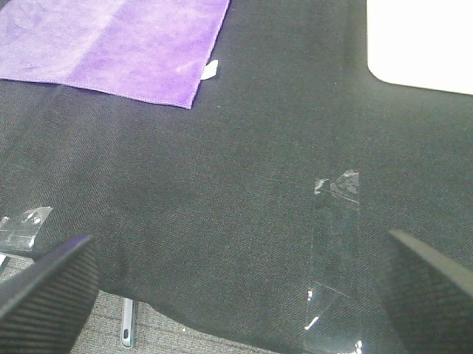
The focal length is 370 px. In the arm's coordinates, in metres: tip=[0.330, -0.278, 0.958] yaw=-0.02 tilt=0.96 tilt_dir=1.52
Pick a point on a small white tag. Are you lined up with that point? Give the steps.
Small white tag: pixel (209, 73)
Going straight down, the gripper lands at: (218, 352)
Gap right in the image ≈ -0.016 m
Gap up in the image ≈ 0.312 m
Image right, in the arm's axes = (cos(yaw), sin(yaw)) = (cos(-0.02), sin(-0.02)) = (1.000, -0.020)
Image up, in the arm's axes = (-sin(yaw), cos(yaw)) = (0.020, 1.000)
Move = gap right × image right + gap up × image up = -0.016 × (1.000, -0.020) + 0.312 × (0.020, 1.000) = (-0.010, 0.312) m
New position = tip + move = (0.330, -0.278) + (-0.010, 0.312) = (0.320, 0.034) m
Distance to move = √((-0.010)² + 0.312²) = 0.312 m
Lined up (within 0.02 m)? 0.312 ≥ 0.02, so no
